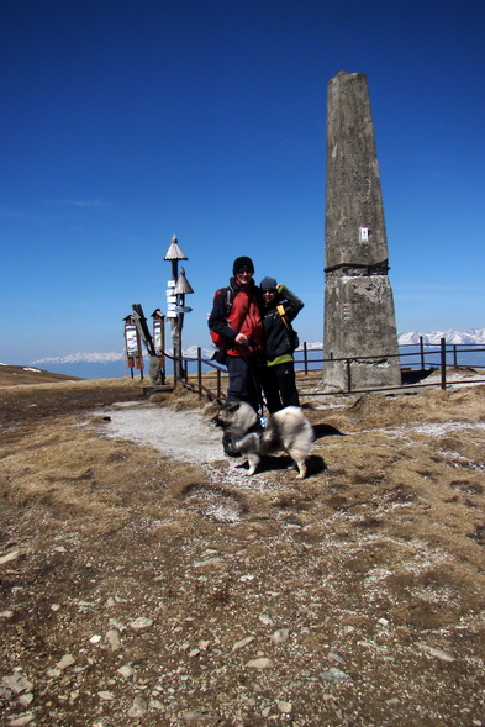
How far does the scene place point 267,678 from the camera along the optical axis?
247 centimetres

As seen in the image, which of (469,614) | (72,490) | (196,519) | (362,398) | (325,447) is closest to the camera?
(469,614)

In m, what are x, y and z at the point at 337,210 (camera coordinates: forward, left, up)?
(11.25, -2.08, 3.35)

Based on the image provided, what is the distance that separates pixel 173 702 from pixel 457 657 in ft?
4.62

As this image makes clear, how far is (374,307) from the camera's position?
440 inches

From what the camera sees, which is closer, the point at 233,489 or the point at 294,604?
the point at 294,604

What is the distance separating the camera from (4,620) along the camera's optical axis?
9.98ft

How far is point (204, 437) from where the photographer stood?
307 inches

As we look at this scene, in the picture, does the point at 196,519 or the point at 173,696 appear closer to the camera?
the point at 173,696

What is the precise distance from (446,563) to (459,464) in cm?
239

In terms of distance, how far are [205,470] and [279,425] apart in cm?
111

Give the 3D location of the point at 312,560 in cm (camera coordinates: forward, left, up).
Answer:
(358, -49, -138)

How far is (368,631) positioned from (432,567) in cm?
86

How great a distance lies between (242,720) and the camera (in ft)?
7.34

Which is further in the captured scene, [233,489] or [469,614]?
[233,489]

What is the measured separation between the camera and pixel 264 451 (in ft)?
17.9

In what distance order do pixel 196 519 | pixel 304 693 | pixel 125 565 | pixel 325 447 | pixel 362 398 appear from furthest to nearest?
1. pixel 362 398
2. pixel 325 447
3. pixel 196 519
4. pixel 125 565
5. pixel 304 693

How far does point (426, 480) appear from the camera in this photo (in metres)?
5.00

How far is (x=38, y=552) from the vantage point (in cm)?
395

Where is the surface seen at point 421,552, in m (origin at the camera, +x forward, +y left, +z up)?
(3.61, -1.26, -1.33)

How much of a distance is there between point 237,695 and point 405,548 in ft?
5.79

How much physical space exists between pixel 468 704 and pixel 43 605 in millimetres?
2409

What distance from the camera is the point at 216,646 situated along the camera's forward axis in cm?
273
